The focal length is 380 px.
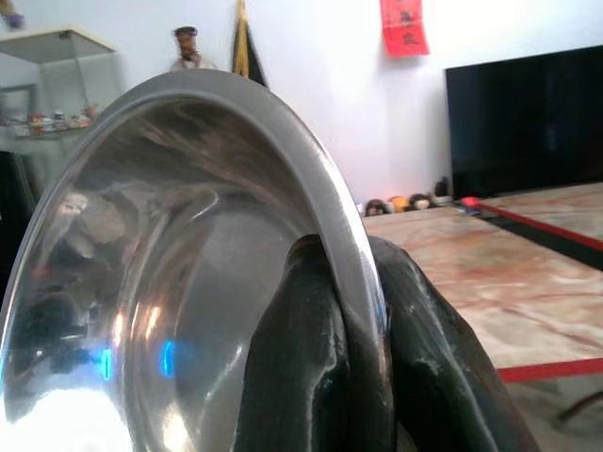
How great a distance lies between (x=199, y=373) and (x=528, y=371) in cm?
38.9

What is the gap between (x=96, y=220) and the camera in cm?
15.4

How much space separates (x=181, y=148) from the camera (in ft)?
0.414

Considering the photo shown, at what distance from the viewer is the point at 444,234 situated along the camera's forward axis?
923mm

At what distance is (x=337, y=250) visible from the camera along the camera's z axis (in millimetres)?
66

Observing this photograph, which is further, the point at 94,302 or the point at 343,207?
the point at 94,302

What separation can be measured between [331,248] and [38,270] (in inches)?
5.59

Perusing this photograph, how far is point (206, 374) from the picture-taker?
0.462 ft

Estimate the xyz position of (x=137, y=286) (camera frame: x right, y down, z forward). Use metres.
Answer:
(-0.070, 0.028, 0.162)

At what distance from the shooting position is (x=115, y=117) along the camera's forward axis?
11.8cm

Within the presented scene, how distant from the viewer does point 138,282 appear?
0.530ft

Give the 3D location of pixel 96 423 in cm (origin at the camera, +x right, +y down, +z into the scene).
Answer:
(-8.1, 8.0, 15.1)

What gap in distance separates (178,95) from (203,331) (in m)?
0.088

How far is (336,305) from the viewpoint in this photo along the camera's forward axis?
0.063 m

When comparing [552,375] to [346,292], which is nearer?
[346,292]

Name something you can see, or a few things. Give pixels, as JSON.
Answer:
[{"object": "black television", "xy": [523, 119]}]

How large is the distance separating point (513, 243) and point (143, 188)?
2.718ft

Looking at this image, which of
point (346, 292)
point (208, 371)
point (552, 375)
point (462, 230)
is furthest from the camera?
point (462, 230)
